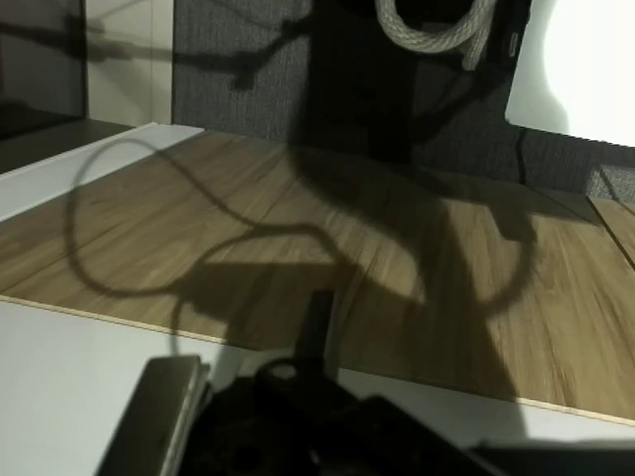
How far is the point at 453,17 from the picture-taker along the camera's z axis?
532mm

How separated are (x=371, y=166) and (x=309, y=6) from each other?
381mm

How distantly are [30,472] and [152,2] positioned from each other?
3.951 ft

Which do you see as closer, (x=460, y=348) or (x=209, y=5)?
(x=460, y=348)

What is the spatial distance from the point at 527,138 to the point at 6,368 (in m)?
1.130

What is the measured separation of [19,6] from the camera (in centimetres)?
142.8

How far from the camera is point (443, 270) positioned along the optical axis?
0.880 metres

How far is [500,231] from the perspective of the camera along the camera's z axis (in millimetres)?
1064

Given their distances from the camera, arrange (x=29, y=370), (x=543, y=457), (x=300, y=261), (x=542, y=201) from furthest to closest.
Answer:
(x=542, y=201), (x=300, y=261), (x=29, y=370), (x=543, y=457)

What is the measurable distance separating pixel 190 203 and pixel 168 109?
1.840ft

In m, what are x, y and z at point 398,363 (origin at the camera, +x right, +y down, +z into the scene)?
(0.089, 0.138, 0.644)

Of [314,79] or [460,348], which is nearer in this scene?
[460,348]

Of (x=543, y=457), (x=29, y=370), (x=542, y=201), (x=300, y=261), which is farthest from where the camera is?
(x=542, y=201)

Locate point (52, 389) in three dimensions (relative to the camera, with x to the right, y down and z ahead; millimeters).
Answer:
(-232, 135, 560)

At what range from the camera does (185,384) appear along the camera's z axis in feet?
0.362

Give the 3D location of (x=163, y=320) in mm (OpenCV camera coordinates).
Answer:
(-167, 92, 680)

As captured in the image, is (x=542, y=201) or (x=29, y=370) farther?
(x=542, y=201)

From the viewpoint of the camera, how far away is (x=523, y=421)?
1.864 ft

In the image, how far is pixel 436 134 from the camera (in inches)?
54.38

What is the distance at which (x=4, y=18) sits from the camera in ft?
4.690

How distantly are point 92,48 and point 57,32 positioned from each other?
0.076 m

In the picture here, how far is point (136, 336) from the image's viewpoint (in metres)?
0.650

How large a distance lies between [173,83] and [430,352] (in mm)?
1078
